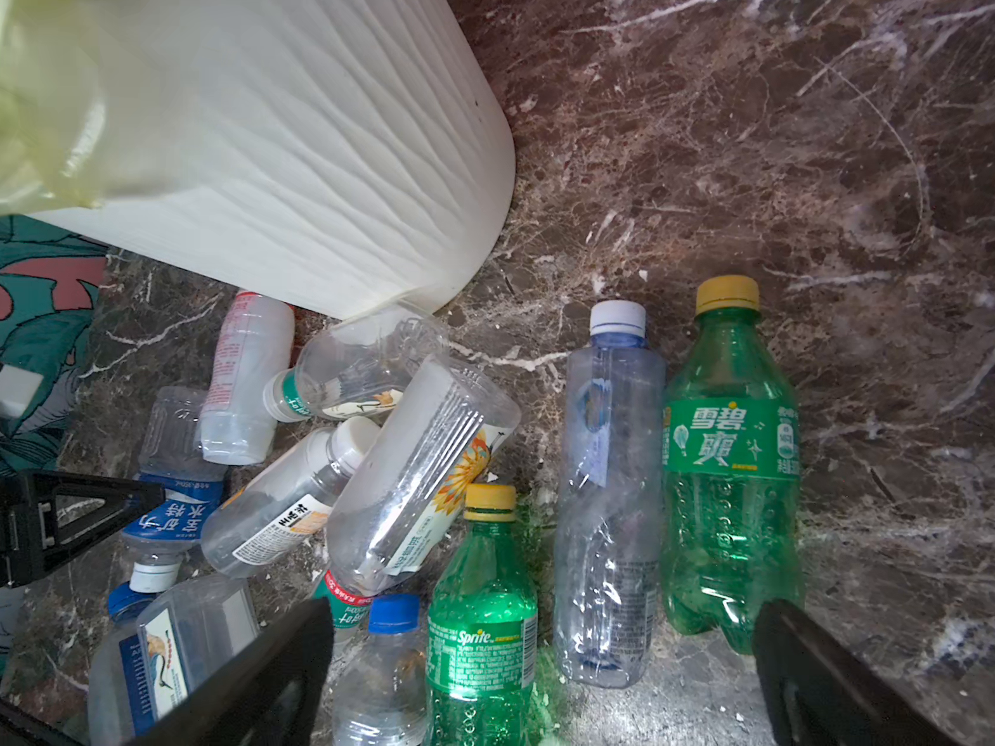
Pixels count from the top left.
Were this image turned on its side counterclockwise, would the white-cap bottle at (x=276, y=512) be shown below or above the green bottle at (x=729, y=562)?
below
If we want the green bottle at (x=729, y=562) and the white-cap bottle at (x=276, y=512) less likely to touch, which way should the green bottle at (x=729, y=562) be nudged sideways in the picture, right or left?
right
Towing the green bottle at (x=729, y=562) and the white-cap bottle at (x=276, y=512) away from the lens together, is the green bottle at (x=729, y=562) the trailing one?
yes
